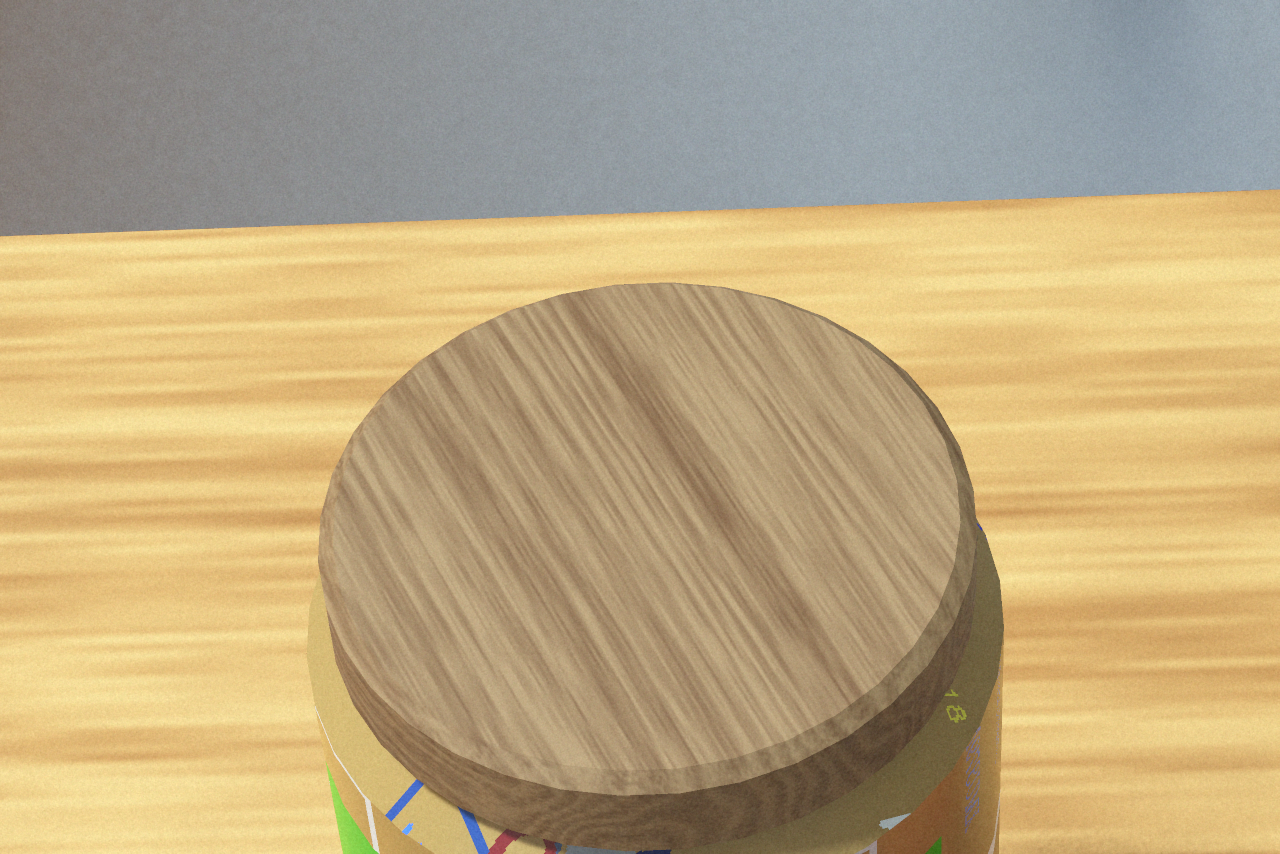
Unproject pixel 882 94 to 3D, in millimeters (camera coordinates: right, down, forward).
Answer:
(122, -168, 2078)

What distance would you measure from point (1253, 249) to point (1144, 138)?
134.5 cm

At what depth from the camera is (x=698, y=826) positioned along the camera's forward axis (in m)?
0.47

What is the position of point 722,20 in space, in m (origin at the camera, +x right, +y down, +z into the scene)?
(0.042, -0.209, 2.119)

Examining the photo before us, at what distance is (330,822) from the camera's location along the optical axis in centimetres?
64.8

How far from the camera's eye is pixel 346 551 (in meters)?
0.49

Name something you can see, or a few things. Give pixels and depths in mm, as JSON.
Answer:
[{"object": "jar", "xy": [657, 594], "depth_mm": 481}]

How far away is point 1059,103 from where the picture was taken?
2.07 meters

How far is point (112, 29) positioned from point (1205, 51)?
56.2 centimetres

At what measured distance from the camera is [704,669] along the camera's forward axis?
0.47 metres

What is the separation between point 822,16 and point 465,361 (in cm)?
162.8

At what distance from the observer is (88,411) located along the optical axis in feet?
2.32

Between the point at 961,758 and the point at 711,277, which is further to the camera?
the point at 711,277

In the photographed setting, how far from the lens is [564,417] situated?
19.66 inches

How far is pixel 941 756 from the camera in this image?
48.6 cm

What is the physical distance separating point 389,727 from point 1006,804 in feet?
0.61

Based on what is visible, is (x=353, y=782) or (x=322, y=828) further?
(x=322, y=828)

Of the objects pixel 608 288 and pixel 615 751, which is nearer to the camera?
pixel 615 751
